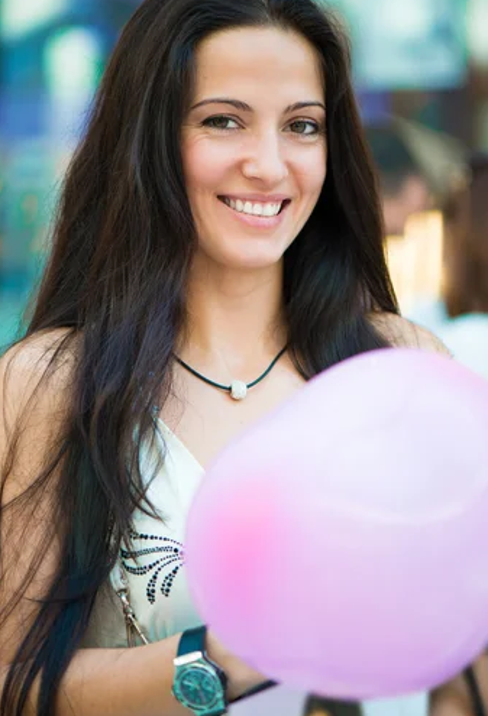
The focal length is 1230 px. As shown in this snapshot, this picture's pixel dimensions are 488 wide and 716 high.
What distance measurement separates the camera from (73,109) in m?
4.34

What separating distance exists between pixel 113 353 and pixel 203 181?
237 mm

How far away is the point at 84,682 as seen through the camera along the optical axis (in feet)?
4.41

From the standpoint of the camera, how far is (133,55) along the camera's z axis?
5.07 ft

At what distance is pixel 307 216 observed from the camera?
1572mm

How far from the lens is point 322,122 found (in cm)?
158

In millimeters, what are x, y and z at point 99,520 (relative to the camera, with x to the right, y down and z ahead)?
(-167, 187, 1425)

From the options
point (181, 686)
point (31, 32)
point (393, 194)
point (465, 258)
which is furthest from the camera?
point (31, 32)

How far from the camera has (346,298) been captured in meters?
1.74

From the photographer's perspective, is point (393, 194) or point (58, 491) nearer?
point (58, 491)

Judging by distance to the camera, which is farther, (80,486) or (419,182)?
(419,182)

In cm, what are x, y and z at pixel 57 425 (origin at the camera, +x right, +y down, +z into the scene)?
(-22, 8, 146)

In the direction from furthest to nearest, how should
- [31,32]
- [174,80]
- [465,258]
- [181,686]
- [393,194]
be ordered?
[31,32] → [393,194] → [465,258] → [174,80] → [181,686]

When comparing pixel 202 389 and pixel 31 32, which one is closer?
pixel 202 389

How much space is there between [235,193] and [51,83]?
9.98 ft

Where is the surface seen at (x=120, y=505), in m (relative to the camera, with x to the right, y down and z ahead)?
(-0.14, 0.17, 1.42)

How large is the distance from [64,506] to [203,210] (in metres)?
0.40

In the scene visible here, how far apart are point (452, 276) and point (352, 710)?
140cm

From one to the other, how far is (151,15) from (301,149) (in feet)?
0.83

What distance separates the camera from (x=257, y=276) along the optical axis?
166 centimetres

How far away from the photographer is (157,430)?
59.8 inches

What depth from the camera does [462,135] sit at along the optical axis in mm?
5592

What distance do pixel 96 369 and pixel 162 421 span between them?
0.12m
